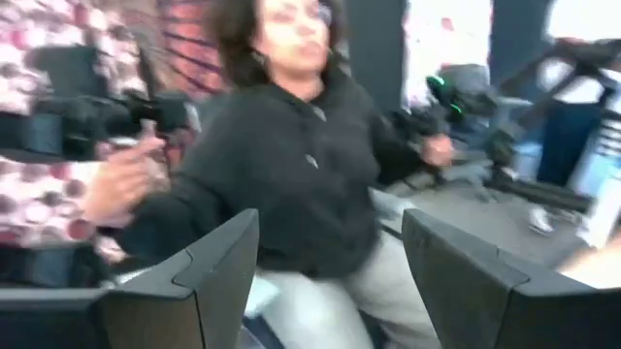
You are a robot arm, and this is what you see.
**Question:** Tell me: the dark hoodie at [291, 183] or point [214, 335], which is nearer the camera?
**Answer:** Point [214, 335].

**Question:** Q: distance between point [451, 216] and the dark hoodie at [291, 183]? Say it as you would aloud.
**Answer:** Thirty-nine centimetres.

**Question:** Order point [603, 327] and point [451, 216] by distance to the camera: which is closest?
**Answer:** Point [603, 327].

